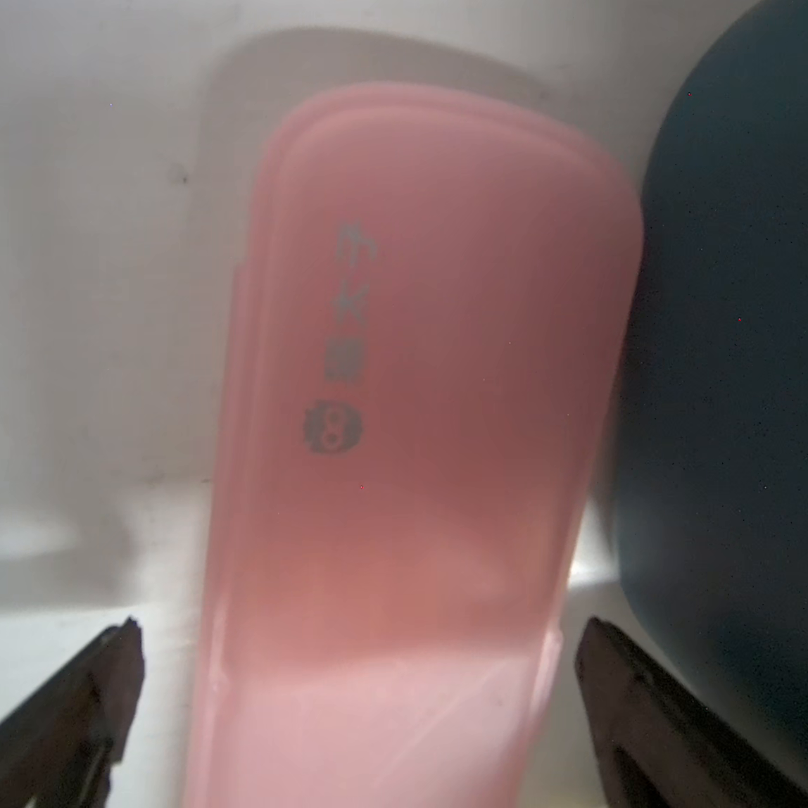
Prompt: how much do we translate the arm in the plane at right angles to the fingers to target the pink case at (338, 700)
Say it as you would aloud.
Response: left by zero centimetres; down by one centimetre

Prompt: What's the depth of the pink case at (338, 700) in this frame? Say it as you would aloud.
Response: ten centimetres

